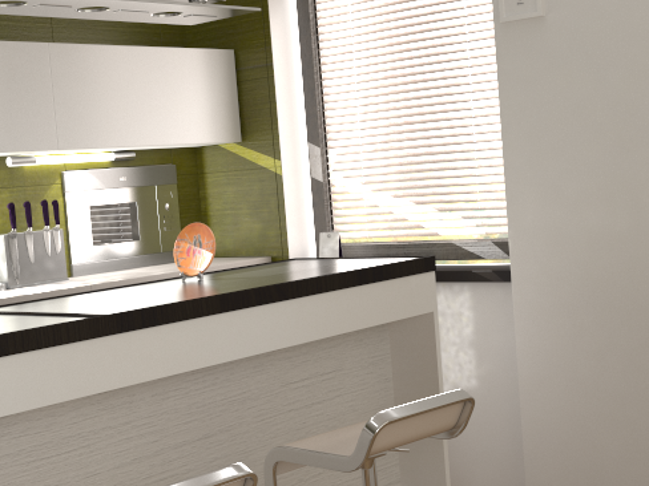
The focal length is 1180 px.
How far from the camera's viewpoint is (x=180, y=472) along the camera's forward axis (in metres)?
3.50

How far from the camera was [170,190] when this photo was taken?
563 centimetres

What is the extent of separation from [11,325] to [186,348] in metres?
0.49

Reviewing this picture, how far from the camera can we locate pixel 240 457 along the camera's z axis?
3.69 meters

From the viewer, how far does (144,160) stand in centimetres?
553

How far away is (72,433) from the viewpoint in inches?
126

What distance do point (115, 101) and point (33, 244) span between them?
692 mm

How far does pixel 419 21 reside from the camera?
5.09 metres

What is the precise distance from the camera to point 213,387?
11.8 ft

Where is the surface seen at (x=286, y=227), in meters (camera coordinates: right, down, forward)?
(-0.18, -0.07, 5.44)

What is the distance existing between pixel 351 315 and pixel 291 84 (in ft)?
6.45

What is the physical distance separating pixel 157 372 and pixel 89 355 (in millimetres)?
236

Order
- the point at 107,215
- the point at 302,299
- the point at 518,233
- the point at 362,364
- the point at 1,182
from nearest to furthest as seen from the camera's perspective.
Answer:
1. the point at 302,299
2. the point at 362,364
3. the point at 518,233
4. the point at 1,182
5. the point at 107,215

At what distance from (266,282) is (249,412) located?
0.42 meters

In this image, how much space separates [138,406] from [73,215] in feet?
6.52

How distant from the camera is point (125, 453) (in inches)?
131

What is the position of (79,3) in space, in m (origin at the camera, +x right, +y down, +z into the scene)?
(-0.69, -0.68, 3.32)

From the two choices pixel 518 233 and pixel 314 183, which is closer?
pixel 518 233

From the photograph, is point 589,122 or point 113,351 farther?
point 589,122

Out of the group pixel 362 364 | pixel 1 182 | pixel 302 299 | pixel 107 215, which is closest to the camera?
pixel 302 299

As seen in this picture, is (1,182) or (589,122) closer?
(589,122)

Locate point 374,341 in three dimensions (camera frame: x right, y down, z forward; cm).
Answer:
(18, 35, 422)

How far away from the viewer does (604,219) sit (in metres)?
4.28
